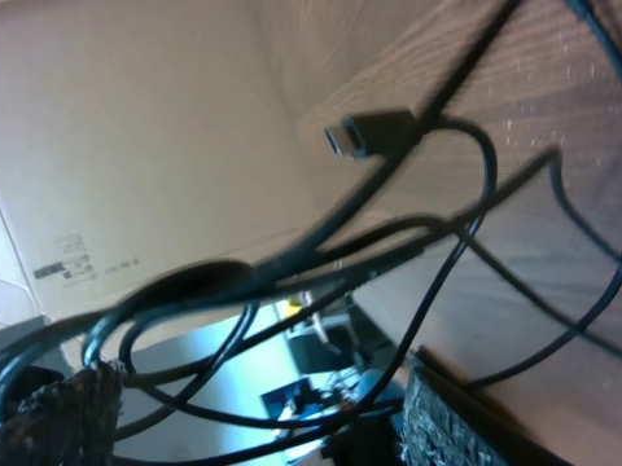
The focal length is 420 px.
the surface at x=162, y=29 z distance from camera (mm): 854
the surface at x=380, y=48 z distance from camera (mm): 382
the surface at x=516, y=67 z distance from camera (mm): 238
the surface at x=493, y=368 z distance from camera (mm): 406
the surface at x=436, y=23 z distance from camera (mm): 291
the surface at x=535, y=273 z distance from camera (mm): 290
